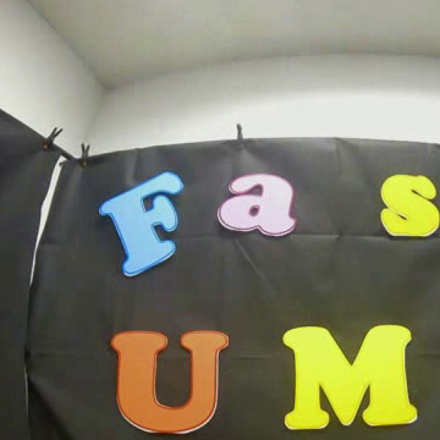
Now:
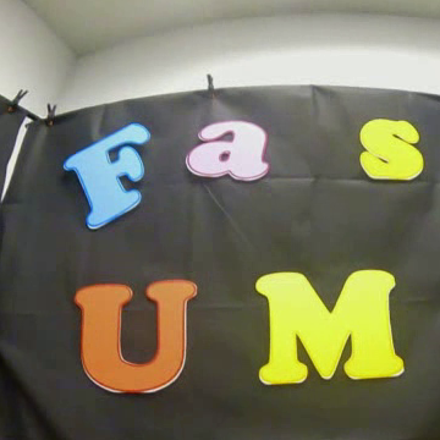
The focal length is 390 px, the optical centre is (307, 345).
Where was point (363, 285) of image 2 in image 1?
[382, 339]
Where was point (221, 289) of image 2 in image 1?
[251, 340]
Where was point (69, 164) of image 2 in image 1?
[104, 209]
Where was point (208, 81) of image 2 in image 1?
[237, 130]
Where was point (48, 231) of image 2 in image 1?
[84, 274]
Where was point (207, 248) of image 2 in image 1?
[237, 301]
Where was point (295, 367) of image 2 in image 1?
[317, 414]
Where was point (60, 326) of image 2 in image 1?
[96, 368]
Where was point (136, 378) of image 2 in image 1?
[169, 420]
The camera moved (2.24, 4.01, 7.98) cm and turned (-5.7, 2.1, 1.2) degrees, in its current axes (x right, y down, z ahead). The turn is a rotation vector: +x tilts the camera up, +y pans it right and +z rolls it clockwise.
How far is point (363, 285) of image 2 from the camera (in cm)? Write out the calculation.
Match in image 1: (382, 339)
Lens distortion: too large to triangulate
Depth ~ 93.6 cm
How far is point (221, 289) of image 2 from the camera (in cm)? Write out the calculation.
Match in image 1: (251, 340)
Lens distortion: too large to triangulate
Depth ~ 90.6 cm
